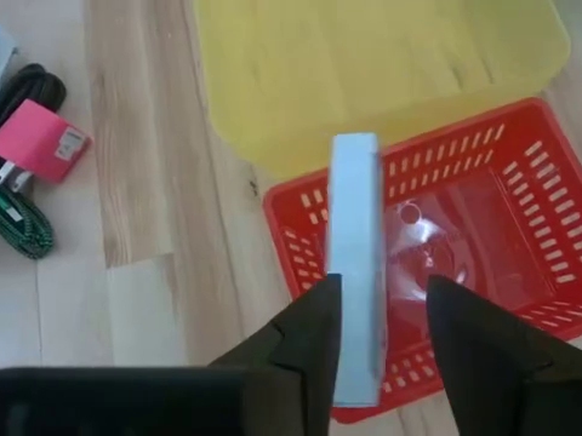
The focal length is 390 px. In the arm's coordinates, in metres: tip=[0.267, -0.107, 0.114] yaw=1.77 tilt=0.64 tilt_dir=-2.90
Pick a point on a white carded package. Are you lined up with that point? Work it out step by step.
White carded package: at (355, 262)
Going straight down, the gripper lands at: (386, 288)
Gap right in the image ≈ -0.008 m
Gap up in the image ≈ 0.007 m
Image right, in the arm's axes = (cos(yaw), sin(yaw)) = (cos(1.77), sin(1.77)) = (-0.198, 0.980)
Image up, in the arm's axes = (-sin(yaw), cos(yaw)) = (-0.980, -0.198)
Move = gap right * image right + gap up * image up = -0.008 * (-0.198, 0.980) + 0.007 * (-0.980, -0.198) = (-0.005, -0.009) m
Goal = tip + move = (0.267, -0.107) + (-0.005, -0.009) = (0.262, -0.116) m
Length of the move = sqrt((-0.005)^2 + (-0.009)^2) = 0.010 m
Lined up (within 0.02 m)? 0.010 < 0.02, so yes
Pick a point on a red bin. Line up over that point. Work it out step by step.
Red bin: at (468, 267)
Going straight down, the gripper lands at: (386, 288)
Gap right in the image ≈ 0.056 m
Gap up in the image ≈ 0.025 m
Image right, in the arm's axes = (cos(yaw), sin(yaw)) = (cos(1.77), sin(1.77)) = (-0.198, 0.980)
Image up, in the arm's axes = (-sin(yaw), cos(yaw)) = (-0.980, -0.198)
Move = gap right * image right + gap up * image up = 0.056 * (-0.198, 0.980) + 0.025 * (-0.980, -0.198) = (-0.036, 0.050) m
Goal = tip + move = (0.267, -0.107) + (-0.036, 0.050) = (0.231, -0.057) m
Length of the move = sqrt((-0.036)^2 + 0.050^2) = 0.062 m
Already lined up (within 0.02 m)? 0.062 >= 0.02, so no
